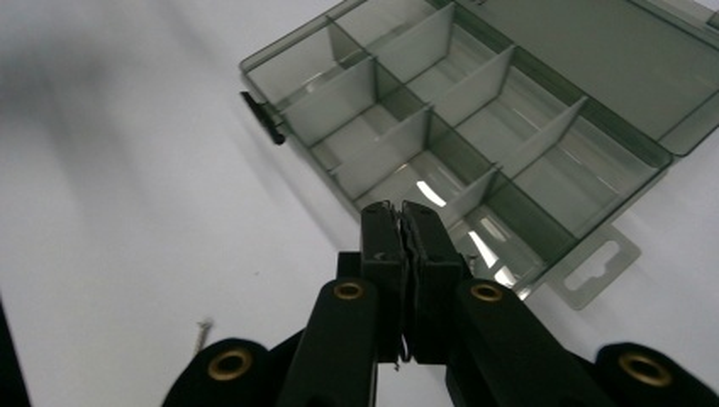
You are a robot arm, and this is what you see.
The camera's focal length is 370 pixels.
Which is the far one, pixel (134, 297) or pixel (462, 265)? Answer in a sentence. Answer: Pixel (134, 297) is deeper.
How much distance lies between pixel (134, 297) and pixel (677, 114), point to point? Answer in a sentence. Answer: My estimate is 0.335 m.
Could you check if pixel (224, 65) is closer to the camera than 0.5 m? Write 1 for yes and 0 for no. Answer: 1
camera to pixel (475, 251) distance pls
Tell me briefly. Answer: Maybe 0.200 m.
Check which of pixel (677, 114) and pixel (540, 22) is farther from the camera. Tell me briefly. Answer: Looks like pixel (540, 22).
